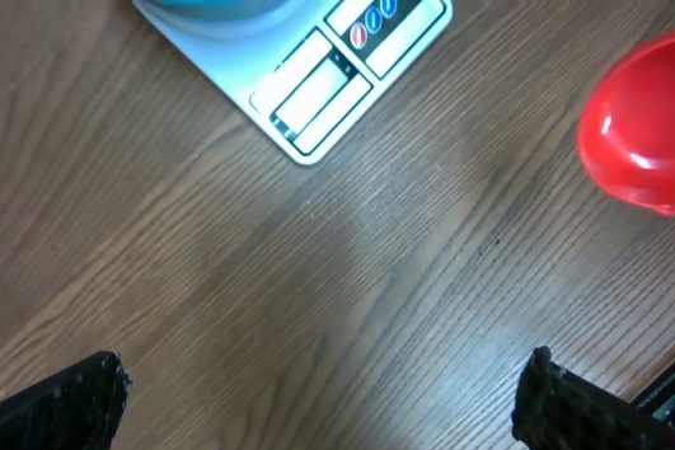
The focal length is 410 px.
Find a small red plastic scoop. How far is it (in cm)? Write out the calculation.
Location: (654, 135)
Opposite edges: (654, 40), (654, 209)
Span in pixels = 209 − 40 = 169 px
Physical span ≈ 6.0 cm
Depth = focal length × physical span / span in pixels = 410 × 6.0 / 169 = 14.6 cm
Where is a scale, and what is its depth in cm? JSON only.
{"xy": [304, 57], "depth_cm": 27.5}
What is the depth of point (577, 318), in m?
0.316
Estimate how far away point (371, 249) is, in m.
0.308
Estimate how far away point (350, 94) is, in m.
0.282
